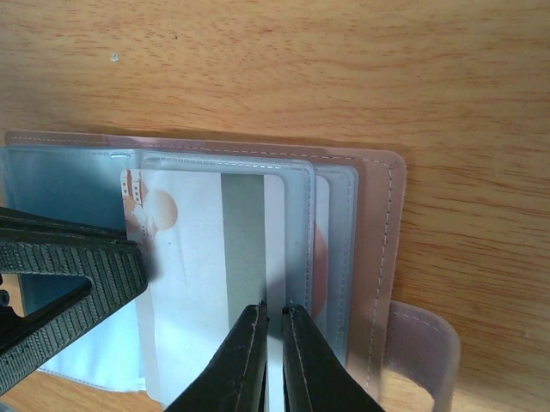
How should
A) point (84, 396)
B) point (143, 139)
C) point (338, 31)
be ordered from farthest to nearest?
point (84, 396)
point (143, 139)
point (338, 31)

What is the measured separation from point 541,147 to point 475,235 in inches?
0.93

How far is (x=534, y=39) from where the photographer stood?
0.069m

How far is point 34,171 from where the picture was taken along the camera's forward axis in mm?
125

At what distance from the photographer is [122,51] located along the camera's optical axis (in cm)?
11.2

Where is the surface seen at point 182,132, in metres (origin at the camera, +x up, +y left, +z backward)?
(0.023, 0.029, -0.109)

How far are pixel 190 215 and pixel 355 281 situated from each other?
50 mm

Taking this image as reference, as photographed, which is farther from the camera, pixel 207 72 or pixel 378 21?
pixel 207 72

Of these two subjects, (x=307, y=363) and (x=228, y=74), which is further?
(x=228, y=74)

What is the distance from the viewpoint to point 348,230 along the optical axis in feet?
0.287

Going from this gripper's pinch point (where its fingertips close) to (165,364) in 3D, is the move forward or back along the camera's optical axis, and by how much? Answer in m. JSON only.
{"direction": "forward", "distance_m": 0.021}

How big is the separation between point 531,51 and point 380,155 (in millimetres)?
37

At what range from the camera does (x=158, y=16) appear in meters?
0.103

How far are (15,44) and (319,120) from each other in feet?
0.419

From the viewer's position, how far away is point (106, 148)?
4.49 inches

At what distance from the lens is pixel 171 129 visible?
0.363 feet

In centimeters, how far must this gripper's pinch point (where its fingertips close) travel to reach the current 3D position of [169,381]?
5.2

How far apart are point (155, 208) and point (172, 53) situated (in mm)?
48

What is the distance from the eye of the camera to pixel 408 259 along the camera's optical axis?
89 mm

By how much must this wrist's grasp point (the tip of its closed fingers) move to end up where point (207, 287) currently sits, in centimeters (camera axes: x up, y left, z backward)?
(0.8, 2.0, -0.7)

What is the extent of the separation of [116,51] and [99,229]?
0.060 m

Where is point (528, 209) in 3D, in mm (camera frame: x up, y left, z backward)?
(-1, -58, -76)

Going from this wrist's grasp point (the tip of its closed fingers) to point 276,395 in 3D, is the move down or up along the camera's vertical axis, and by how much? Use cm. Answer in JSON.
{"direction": "down", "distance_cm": 2.3}

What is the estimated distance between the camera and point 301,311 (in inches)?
3.41

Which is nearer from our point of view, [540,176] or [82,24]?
[540,176]

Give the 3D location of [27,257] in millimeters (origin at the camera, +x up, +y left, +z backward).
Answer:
(-15, 66, -91)

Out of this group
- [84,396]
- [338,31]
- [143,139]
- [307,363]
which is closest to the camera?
[307,363]
